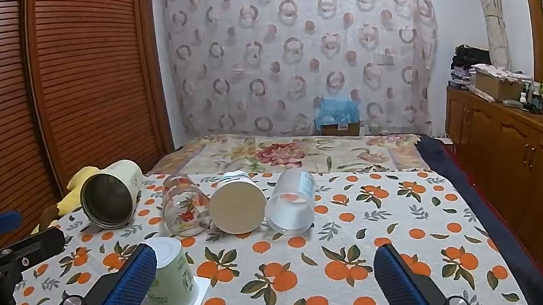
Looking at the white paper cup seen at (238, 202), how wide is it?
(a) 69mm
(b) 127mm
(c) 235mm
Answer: a
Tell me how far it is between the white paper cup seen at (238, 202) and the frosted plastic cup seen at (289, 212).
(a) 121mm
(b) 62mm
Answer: b
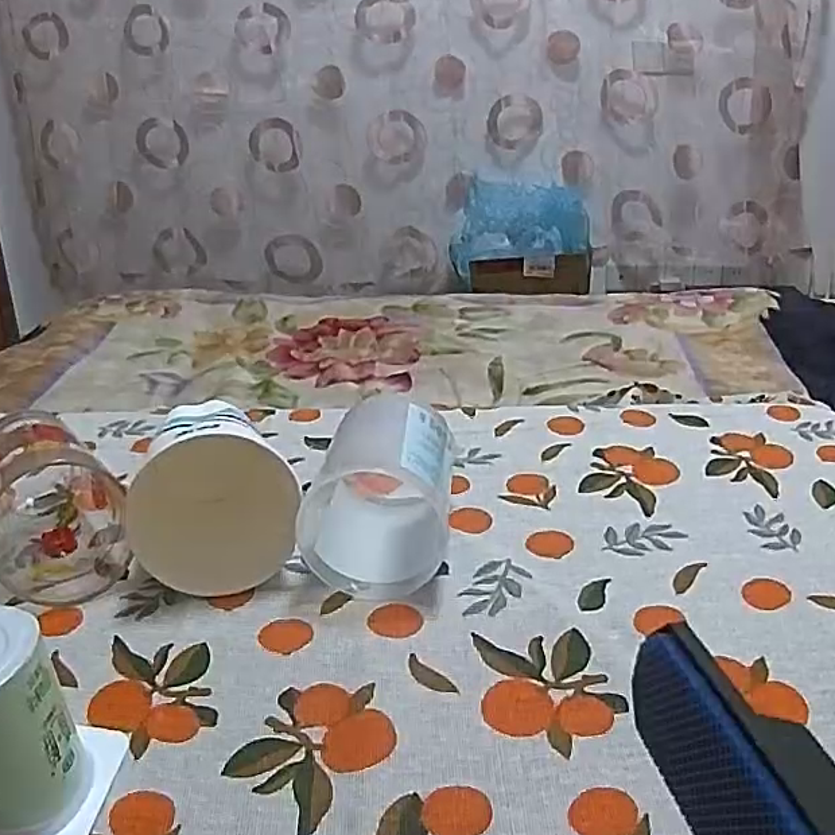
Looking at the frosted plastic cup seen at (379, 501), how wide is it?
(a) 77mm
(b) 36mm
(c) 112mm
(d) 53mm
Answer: d
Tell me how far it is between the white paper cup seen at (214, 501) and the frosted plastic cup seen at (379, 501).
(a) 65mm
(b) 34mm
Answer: a
